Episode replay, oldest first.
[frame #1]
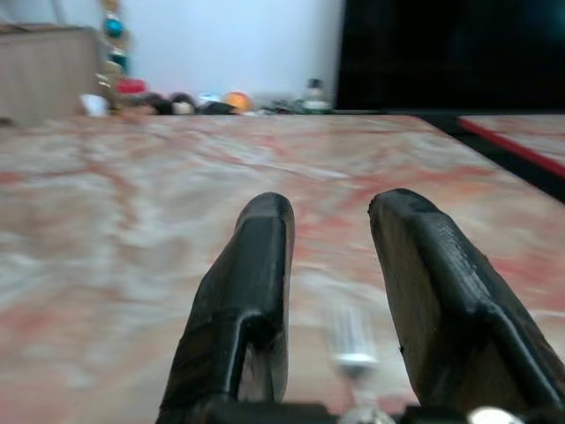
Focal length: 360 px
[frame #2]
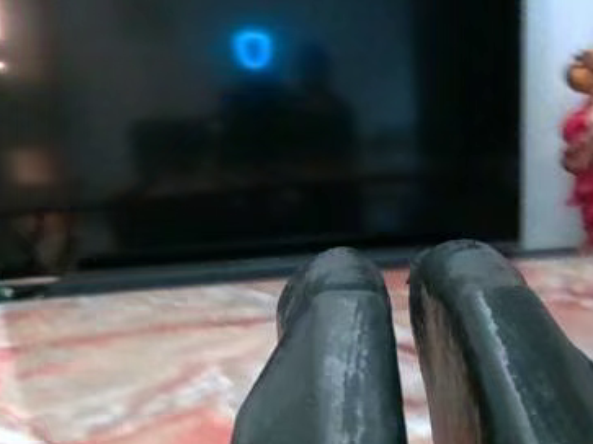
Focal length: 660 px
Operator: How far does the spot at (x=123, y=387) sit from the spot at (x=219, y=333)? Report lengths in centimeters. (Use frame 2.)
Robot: 14.7 cm.
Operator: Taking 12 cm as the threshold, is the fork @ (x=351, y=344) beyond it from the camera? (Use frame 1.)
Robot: Yep.
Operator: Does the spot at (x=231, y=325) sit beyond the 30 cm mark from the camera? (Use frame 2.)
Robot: Yep.
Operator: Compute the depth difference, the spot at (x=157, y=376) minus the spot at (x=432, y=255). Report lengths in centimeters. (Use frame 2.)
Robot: 45.6 cm.
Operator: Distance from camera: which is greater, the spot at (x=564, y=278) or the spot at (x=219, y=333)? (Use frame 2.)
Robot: The spot at (x=564, y=278).
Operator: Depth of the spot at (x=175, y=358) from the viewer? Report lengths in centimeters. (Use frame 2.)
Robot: 59.2 cm.
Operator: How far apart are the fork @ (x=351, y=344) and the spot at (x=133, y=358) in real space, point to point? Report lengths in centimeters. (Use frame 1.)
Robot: 15.1 cm.
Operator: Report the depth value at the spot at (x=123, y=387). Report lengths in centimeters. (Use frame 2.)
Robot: 53.1 cm.
